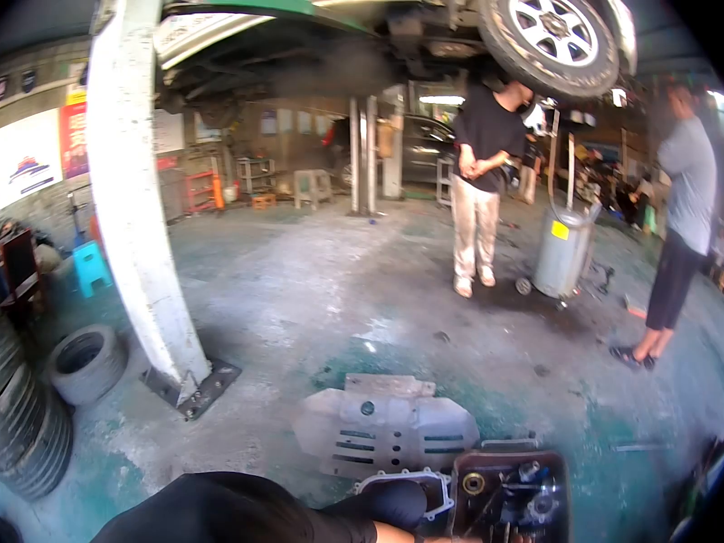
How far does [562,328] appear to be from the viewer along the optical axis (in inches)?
56.41

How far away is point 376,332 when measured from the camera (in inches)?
57.70

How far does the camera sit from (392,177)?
4.156m

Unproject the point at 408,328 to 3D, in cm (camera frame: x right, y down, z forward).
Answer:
(26.3, 31.4, 151.5)

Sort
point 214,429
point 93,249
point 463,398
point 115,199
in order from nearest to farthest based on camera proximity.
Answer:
point 115,199, point 214,429, point 463,398, point 93,249

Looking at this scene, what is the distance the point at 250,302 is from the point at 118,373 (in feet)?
3.134

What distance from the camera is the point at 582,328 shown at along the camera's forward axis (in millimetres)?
1402

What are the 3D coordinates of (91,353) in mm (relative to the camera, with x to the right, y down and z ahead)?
(-1595, 486, 995)

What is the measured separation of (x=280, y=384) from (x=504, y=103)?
1899mm

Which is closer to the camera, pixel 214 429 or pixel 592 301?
pixel 214 429

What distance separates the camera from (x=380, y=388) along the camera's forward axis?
1025 millimetres

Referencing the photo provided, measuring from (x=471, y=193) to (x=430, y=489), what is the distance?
1.562 metres

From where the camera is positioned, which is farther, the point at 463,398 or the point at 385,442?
the point at 463,398

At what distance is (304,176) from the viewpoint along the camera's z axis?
11.781 ft

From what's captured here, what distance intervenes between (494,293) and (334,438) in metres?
1.480

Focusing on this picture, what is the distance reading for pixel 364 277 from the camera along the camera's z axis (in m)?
1.978

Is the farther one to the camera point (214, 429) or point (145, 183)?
point (214, 429)

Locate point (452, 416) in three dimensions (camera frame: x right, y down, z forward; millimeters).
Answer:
(355, 549, 923)

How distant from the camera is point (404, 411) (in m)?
0.966

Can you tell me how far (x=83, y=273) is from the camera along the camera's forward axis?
148.5cm

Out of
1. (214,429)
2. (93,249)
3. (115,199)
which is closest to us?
(115,199)

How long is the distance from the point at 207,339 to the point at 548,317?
2.112 meters

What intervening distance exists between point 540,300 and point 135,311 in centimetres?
232.2
